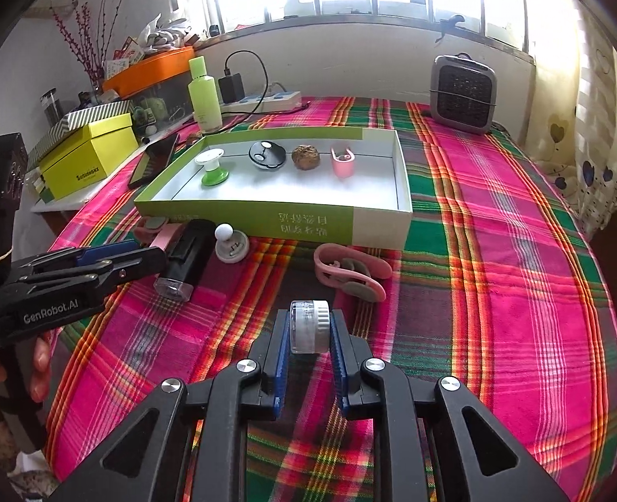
(1) camera to the green-and-white box located at (x=341, y=223) distance pls
(Unit: m)
Solution: ~0.16 metres.
(2) camera to the walnut located at (x=305, y=157) distance pls
(Unit: m)
Solution: ~0.24 metres.
(3) camera to the small grey heater located at (x=464, y=94) distance pls
(Unit: m)
Solution: ~0.28 metres.
(4) camera to the pink clip located at (x=342, y=162) distance pls
(Unit: m)
Solution: ~0.23 metres.
(5) camera to the black-and-white disc located at (x=267, y=155) distance pls
(Unit: m)
Solution: ~0.25 metres.
(6) camera to the white lid located at (x=309, y=326) distance pls
(Unit: m)
Solution: ~0.11 metres.
(7) If I'm looking through this camera, how far away is the green-based spool located at (x=212, y=168)? (Unit: m)
Solution: ~0.25 metres.
(8) What distance is the white knob located at (x=232, y=243) from the camera at? (Unit: m)
Solution: ~0.17 metres.
